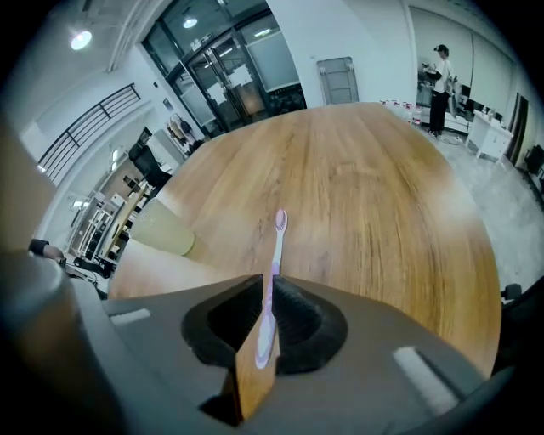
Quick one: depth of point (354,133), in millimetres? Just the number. 216
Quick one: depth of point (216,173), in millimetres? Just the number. 328
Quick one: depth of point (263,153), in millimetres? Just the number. 294
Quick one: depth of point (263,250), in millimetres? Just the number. 143
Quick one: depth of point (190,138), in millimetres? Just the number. 3163
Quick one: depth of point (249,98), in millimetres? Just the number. 2385
